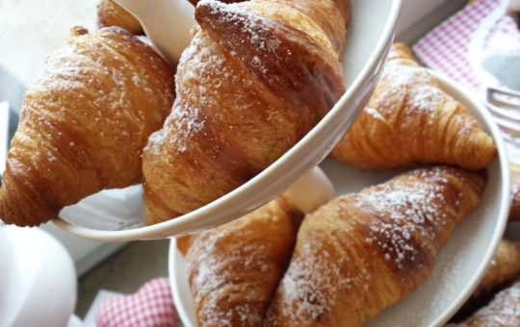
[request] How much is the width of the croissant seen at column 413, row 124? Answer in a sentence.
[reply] The breadth of the croissant seen at column 413, row 124 is about 66mm.
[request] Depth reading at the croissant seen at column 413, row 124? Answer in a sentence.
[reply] The croissant seen at column 413, row 124 has a depth from the camera of 501mm.
